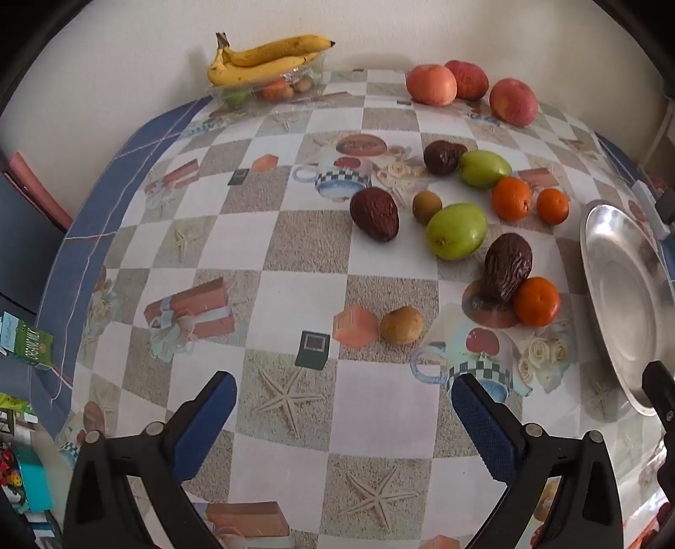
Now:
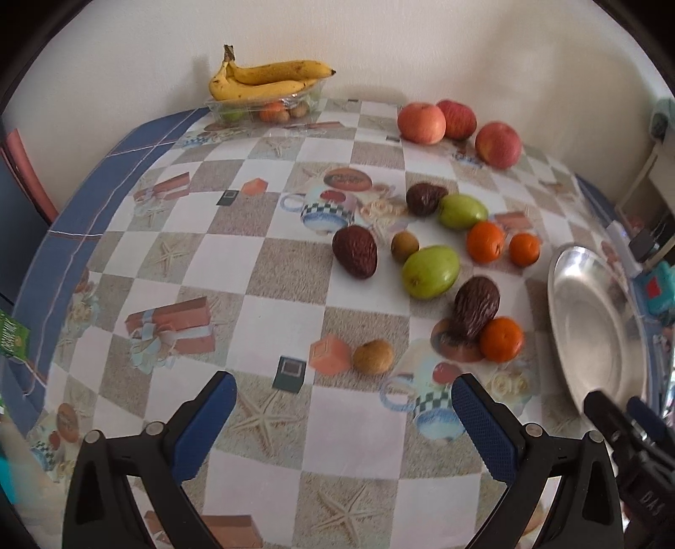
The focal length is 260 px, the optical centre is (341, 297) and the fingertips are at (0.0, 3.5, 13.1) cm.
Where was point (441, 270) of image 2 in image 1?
[467, 228]
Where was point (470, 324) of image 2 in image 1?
[503, 286]
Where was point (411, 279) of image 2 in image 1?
[436, 240]
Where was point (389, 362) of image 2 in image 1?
[418, 330]
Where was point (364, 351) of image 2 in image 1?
[390, 319]
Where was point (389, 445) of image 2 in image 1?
[421, 422]
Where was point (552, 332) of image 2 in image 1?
[588, 293]
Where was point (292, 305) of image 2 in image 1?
[312, 276]
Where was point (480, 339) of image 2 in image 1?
[514, 302]
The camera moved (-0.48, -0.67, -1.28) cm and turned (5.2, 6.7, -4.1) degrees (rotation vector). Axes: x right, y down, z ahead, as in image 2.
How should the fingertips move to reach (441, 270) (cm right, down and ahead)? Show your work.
Match in image 1: (467, 228)
Lens distortion: too large to triangulate
Estimated depth ≈ 18.4 cm
Right of the camera ≈ 7.4 cm
Down from the camera ≈ -2.0 cm
Offset = (right, down, depth) - fingertips = (7.4, -2.0, 18.4) - (0.0, 3.5, 13.1) = (7.4, -5.5, 5.3) cm
If I closed now, would that point be between the fingertips? no
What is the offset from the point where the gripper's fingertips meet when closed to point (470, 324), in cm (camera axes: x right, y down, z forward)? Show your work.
Match in image 1: (503, 286)
Lens distortion: too large to triangulate
Estimated depth ≈ 17.5 cm
Right of the camera ≈ 9.5 cm
Down from the camera ≈ 2.1 cm
Offset = (right, down, depth) - fingertips = (9.5, 2.1, 17.5) - (0.0, 3.5, 13.1) = (9.5, -1.4, 4.4) cm
If I closed now, would that point be between the fingertips? no
